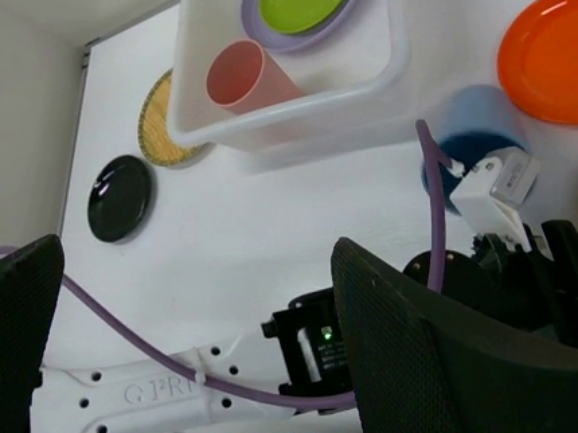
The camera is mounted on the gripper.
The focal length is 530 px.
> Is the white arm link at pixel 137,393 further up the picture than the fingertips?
No.
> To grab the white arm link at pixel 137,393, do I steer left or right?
Left.
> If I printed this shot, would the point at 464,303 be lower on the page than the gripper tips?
Yes.
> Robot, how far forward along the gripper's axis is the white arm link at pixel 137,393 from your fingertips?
1.5 in.
